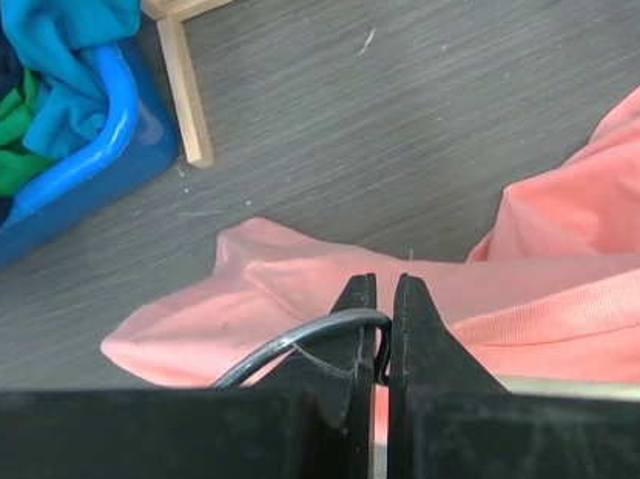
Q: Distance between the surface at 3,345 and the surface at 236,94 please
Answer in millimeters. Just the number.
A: 294
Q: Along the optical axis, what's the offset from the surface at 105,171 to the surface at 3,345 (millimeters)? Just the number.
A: 99
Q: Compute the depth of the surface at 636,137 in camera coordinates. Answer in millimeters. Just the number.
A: 369
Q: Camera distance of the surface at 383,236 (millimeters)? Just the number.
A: 459
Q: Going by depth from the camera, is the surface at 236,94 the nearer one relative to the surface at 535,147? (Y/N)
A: N
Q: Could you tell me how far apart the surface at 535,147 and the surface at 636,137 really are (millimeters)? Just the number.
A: 77
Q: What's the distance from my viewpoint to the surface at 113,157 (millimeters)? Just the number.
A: 390
